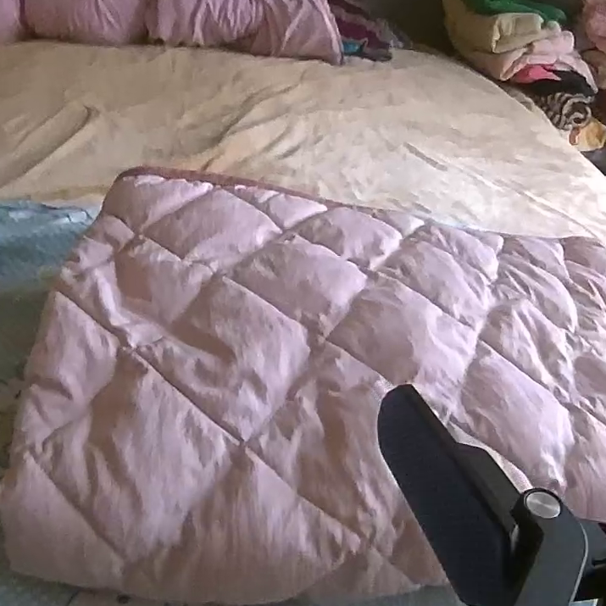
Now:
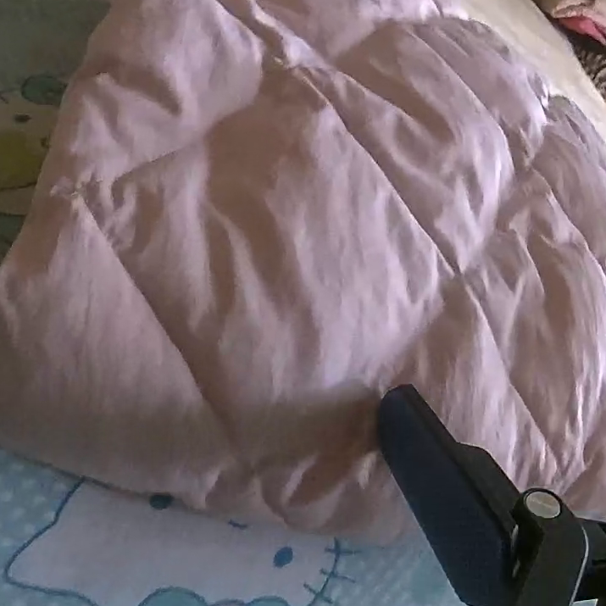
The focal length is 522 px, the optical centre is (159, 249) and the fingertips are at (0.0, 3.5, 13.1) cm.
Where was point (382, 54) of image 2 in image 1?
[199, 313]
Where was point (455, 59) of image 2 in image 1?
[262, 288]
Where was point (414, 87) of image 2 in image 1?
[217, 332]
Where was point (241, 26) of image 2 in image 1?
[102, 331]
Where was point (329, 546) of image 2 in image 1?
out of view
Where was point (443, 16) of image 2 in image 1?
[283, 230]
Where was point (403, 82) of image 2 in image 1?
[210, 331]
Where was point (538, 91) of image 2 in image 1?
[368, 255]
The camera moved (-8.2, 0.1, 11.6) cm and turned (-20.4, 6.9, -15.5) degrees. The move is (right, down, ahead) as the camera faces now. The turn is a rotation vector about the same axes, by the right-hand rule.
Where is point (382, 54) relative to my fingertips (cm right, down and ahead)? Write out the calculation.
Same point in image 1: (199, 313)
Lens distortion: too large to triangulate
Depth ≈ 15.1 cm
Right of the camera ≈ 7.3 cm
Down from the camera ≈ -6.4 cm
From the fingertips = (right, down, depth) − fingertips = (7.3, -6.4, 15.1) − (0.0, 3.5, 13.1) = (7.3, -9.9, 2.0) cm
Would the fingertips close on that exact spot? no
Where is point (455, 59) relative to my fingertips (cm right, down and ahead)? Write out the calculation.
Same point in image 1: (262, 288)
Lens distortion: too large to triangulate
Depth ≈ 16.5 cm
Right of the camera ≈ 11.2 cm
Down from the camera ≈ -7.2 cm
From the fingertips = (right, down, depth) − fingertips = (11.2, -7.2, 16.5) − (0.0, 3.5, 13.1) = (11.2, -10.7, 3.4) cm
Would the fingertips close on that exact spot? no
